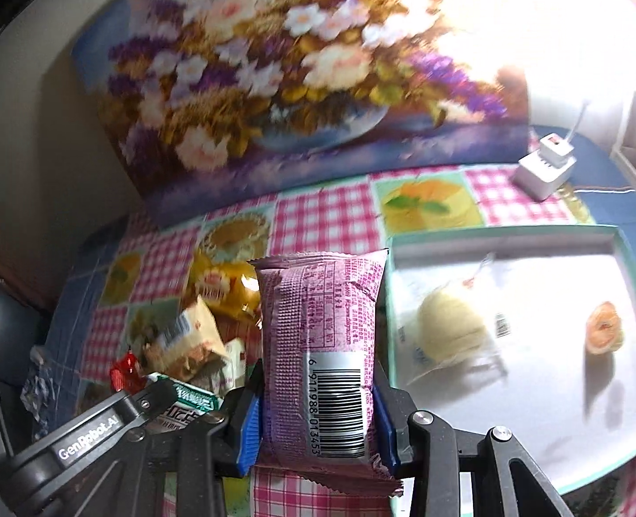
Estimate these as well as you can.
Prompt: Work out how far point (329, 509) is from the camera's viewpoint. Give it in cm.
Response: roughly 14.1 cm

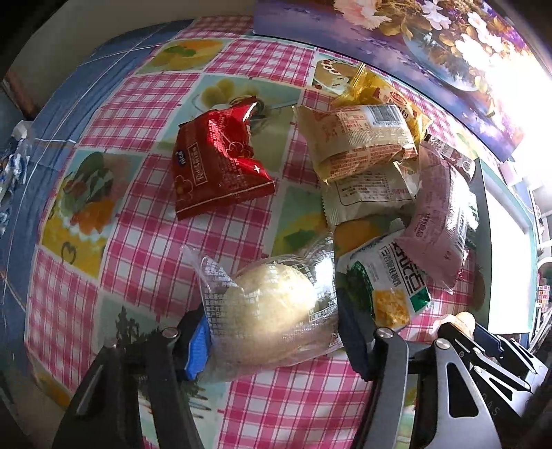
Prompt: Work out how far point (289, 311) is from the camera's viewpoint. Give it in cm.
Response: roughly 9.3 cm

